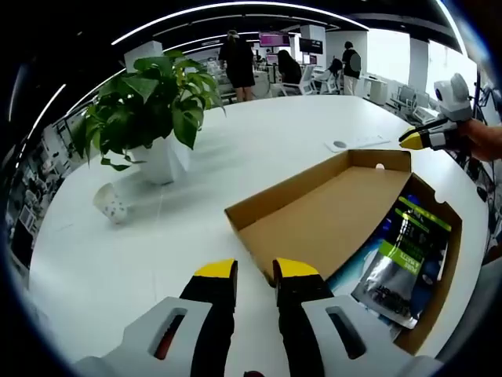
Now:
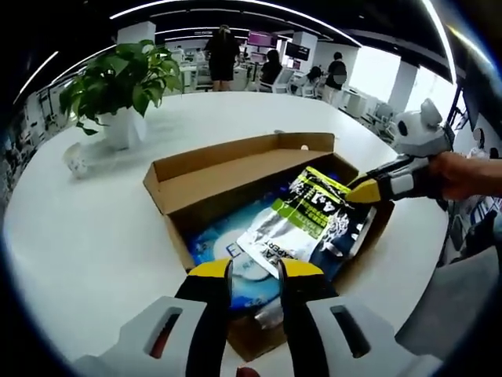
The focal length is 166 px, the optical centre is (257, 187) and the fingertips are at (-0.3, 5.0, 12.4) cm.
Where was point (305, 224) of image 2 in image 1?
[407, 261]
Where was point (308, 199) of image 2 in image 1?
[407, 234]
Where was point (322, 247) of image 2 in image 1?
[419, 279]
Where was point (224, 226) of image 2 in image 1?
[337, 281]
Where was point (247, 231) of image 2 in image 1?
[360, 280]
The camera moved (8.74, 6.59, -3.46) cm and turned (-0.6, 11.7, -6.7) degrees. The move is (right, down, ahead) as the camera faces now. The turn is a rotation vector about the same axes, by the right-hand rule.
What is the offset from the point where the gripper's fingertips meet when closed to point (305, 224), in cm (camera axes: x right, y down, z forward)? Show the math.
Same point in image 1: (407, 261)
Lens distortion: too large to triangulate
Estimated depth ≈ 19.7 cm
Right of the camera ≈ 6.0 cm
Down from the camera ≈ 4.5 cm
From the fingertips = (right, down, depth) - fingertips = (6.0, 4.5, 19.7) - (-0.3, 5.0, 12.4) = (6.3, -0.5, 7.3) cm
Between the fingers? no
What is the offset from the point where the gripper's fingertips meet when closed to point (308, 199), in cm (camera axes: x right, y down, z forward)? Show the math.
Same point in image 1: (407, 234)
Lens distortion: too large to triangulate
Estimated depth ≈ 21.7 cm
Right of the camera ≈ 7.0 cm
Down from the camera ≈ 1.5 cm
From the fingertips = (right, down, depth) - fingertips = (7.0, 1.5, 21.7) - (-0.3, 5.0, 12.4) = (7.3, -3.5, 9.3) cm
Between the fingers? no
